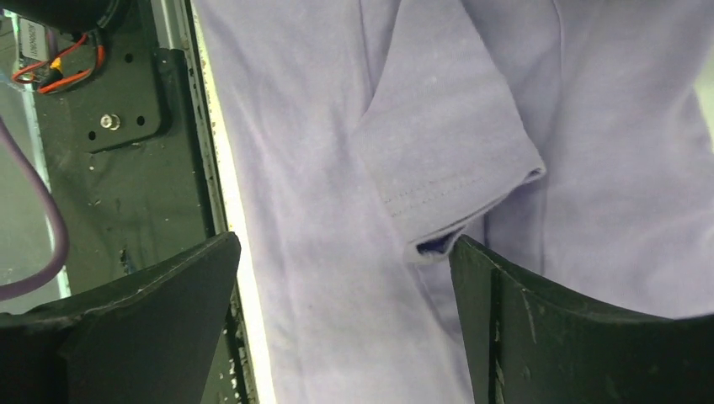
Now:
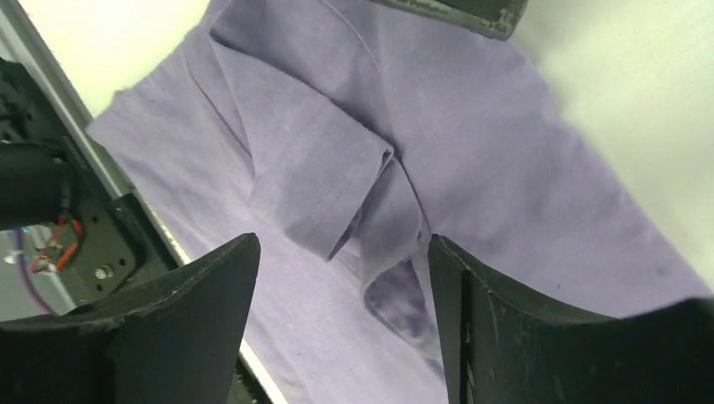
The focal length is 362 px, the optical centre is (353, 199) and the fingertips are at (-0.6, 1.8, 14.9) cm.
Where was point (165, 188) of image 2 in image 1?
[244, 68]
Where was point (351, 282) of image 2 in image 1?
[411, 259]
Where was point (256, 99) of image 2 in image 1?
[422, 32]
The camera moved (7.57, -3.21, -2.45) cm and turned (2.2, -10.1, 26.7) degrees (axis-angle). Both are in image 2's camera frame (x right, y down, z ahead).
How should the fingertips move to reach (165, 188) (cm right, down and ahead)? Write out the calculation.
In image 1: (244, 68)
Lens distortion: small
Without the rotation = (244, 68) rotated by (-2.2, 10.1, -26.7) degrees = (269, 134)
Shift in x = 269 - 165 = 104 px
Pixels from centre = 269 - 353 = -84 px
Depth = (focal length * move right - pixels from centre * move ahead) / shift = (362 * 7.57 - (-84) * (-2.45)) / 104 = (2740.34 - 205.8) / 104 = 2534.54 / 104 = 24.4 cm
Right of the camera = (x - centre x) * depth / focal length = (165 - 353) * 24.4 / 362 = -12.7 cm
Down from the camera = (y - centre y) * depth / focal length = (188 - 199) * 24.4 / 362 = -0.7 cm
Offset = (right, down, depth) - fingertips = (-12.7, -0.7, 24.4) - (-0.6, 1.8, 14.9) = (-12.1, -2.5, 9.5) cm
Would closing now pinch that exact spot? no
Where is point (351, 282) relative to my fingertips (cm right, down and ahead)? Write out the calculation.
In image 1: (411, 259)
Lens distortion: small
Without the rotation = (411, 259) rotated by (-2.2, 10.1, -26.7) degrees = (503, 227)
Shift in x = 503 - 351 = 152 px
Pixels from centre = 503 - 353 = 150 px
Depth = (focal length * move right - pixels from centre * move ahead) / shift = (362 * 7.57 - 150 * (-2.45)) / 152 = (2740.34 - (-367.5)) / 152 = 3107.84 / 152 = 20.4 cm
Right of the camera = (x - centre x) * depth / focal length = (351 - 353) * 20.4 / 362 = -0.1 cm
Down from the camera = (y - centre y) * depth / focal length = (282 - 199) * 20.4 / 362 = 4.7 cm
Offset = (right, down, depth) - fingertips = (-0.1, 4.7, 20.4) - (-0.6, 1.8, 14.9) = (0.5, 2.9, 5.5) cm
Would closing now pinch that exact spot? no
